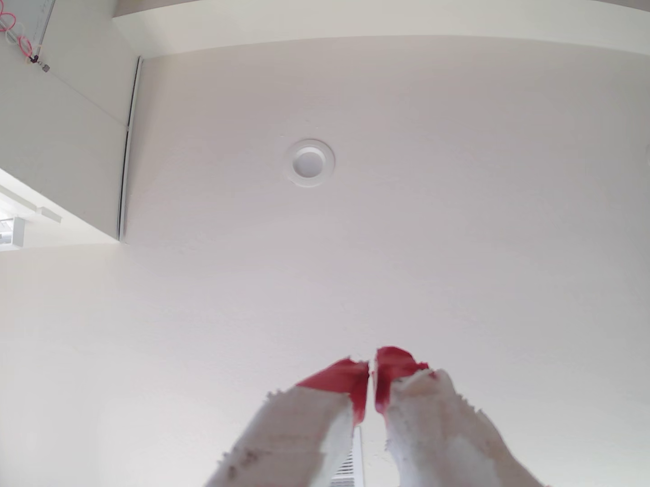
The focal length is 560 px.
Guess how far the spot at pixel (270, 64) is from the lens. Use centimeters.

93.8

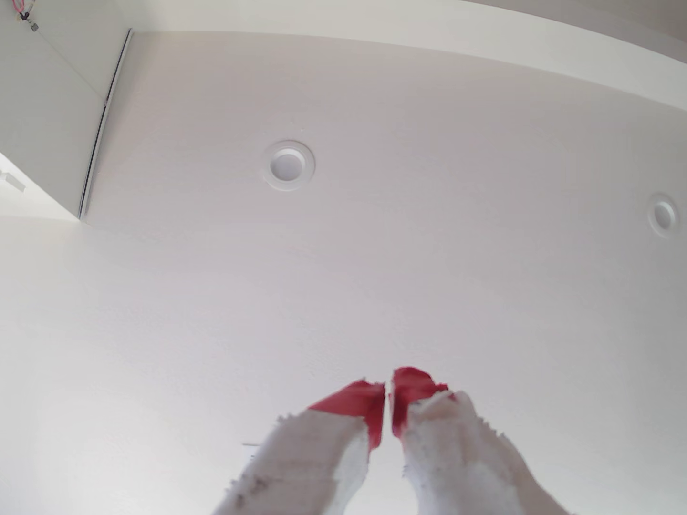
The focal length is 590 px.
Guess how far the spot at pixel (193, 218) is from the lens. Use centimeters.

87.2

